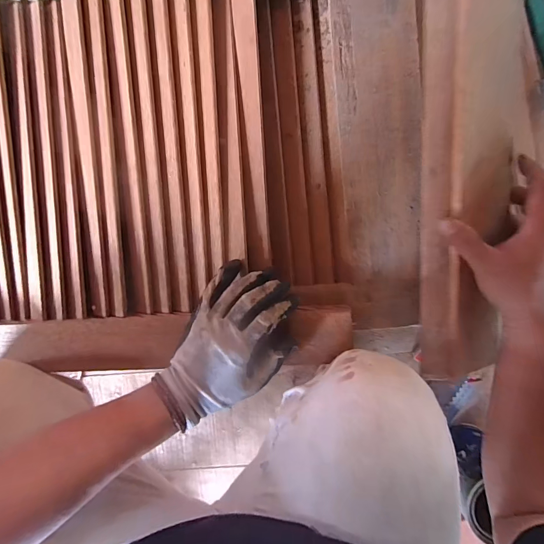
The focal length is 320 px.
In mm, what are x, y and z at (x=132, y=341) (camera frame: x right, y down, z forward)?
(-166, 78, 404)

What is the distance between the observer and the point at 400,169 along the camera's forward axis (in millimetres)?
373

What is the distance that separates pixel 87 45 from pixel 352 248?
15.70 inches

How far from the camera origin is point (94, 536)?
0.357m

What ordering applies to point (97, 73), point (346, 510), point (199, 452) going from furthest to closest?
point (199, 452) → point (97, 73) → point (346, 510)

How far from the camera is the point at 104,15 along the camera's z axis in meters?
0.350

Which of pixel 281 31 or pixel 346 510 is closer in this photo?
pixel 346 510

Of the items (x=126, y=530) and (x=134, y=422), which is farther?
(x=126, y=530)

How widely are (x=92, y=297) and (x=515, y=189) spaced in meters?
0.497

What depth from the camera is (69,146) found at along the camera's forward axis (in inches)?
15.10

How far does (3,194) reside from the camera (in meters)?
0.400

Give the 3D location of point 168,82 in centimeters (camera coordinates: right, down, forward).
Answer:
(-12.2, -22.5, 36.0)

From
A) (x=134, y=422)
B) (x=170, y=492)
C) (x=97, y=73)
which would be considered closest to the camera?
(x=134, y=422)

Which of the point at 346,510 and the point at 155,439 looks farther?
the point at 155,439

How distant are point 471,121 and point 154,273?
1.248 ft

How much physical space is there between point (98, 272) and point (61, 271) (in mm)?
45

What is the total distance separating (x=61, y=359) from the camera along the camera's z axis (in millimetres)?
407

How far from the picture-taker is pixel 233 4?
1.129ft

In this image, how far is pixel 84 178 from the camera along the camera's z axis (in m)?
0.387

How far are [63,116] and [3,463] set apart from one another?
0.356 m

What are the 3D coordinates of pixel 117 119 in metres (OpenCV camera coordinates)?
(-0.184, -0.185, 0.372)

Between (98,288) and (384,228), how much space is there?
1.181 ft

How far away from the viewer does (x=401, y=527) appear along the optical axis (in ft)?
0.751
